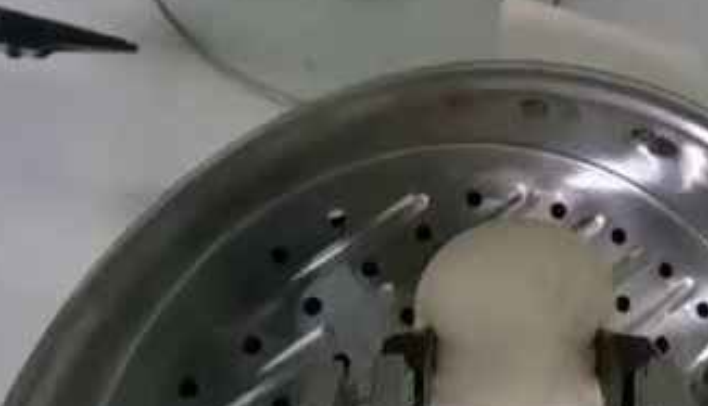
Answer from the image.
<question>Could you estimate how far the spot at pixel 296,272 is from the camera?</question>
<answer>10.3 inches</answer>
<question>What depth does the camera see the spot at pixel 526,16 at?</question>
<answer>9.6 inches</answer>
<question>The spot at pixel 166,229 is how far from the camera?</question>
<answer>8.5 inches</answer>
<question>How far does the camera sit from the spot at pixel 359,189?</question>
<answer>10.1 inches</answer>
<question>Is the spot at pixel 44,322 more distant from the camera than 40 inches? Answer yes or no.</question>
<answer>no</answer>
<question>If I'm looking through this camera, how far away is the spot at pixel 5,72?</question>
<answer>16.9 inches</answer>
